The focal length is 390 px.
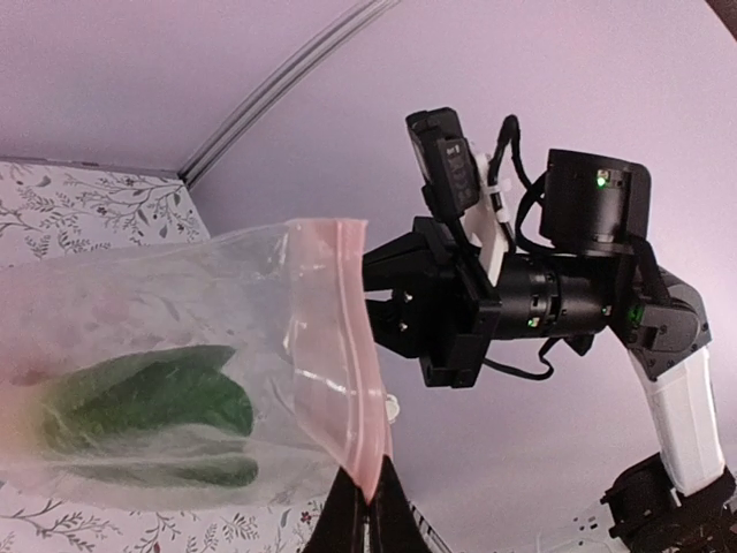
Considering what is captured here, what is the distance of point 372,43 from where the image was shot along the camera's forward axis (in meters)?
0.56

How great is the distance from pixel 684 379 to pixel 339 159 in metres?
0.54

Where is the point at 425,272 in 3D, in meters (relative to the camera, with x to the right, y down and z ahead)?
(0.032, 0.001, 0.208)

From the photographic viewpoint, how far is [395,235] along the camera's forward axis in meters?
0.59

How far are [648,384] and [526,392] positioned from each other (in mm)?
338

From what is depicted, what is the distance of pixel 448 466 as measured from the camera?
0.60 m

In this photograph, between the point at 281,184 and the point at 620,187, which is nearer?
the point at 620,187

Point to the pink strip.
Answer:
(335, 347)

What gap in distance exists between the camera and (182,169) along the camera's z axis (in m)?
0.66

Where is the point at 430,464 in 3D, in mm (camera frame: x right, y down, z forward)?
(111, 330, 610)

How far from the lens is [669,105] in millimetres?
423

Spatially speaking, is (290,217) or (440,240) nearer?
(440,240)

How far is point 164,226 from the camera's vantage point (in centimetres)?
53.6

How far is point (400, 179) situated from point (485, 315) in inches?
16.50

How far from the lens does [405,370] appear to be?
600mm

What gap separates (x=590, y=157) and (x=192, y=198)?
68.1 centimetres

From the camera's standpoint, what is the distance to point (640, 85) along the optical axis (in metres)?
0.44

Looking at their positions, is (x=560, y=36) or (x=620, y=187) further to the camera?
(x=560, y=36)
